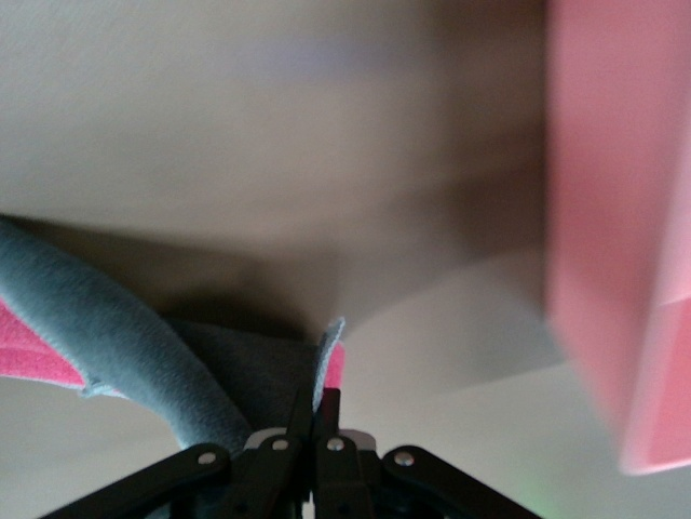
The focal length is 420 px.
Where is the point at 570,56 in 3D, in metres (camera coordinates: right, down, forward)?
(0.097, -0.089, 0.180)

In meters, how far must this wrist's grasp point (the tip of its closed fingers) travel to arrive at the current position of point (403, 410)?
0.184

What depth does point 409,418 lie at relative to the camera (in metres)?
0.336

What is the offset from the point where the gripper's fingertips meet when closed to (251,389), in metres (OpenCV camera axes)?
(-0.042, 0.010, 0.062)

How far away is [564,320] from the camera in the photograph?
0.263 metres

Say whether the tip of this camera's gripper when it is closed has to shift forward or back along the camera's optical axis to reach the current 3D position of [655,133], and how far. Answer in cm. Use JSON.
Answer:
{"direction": "back", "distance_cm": 2.6}

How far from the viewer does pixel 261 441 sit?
0.123 meters

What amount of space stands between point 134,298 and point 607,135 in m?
0.234

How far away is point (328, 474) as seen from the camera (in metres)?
0.103

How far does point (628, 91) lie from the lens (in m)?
0.146

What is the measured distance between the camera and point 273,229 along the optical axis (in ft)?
0.764

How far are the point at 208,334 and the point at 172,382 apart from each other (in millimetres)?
61

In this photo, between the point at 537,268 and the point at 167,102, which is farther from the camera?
the point at 537,268

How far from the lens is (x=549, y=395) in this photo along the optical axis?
13.24 inches

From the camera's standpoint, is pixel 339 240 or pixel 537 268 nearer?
pixel 339 240

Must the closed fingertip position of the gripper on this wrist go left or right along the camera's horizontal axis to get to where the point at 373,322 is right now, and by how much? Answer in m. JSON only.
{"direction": "right", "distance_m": 0.027}

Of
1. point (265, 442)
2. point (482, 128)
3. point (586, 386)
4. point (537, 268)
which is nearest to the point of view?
point (265, 442)

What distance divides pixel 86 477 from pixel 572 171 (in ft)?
1.355

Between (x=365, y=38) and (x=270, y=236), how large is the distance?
111 mm

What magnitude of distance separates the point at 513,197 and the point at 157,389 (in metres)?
0.209

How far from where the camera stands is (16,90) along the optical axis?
184mm

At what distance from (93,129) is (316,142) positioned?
10.5 centimetres

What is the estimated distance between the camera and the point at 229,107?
7.73 inches

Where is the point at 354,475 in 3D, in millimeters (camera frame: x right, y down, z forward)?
(2, 53, 103)

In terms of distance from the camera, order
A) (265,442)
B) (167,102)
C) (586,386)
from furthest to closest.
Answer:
1. (586,386)
2. (167,102)
3. (265,442)

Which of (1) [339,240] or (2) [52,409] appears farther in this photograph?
(2) [52,409]

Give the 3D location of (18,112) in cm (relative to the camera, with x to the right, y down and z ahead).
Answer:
(-15.0, -6.7, 18.8)
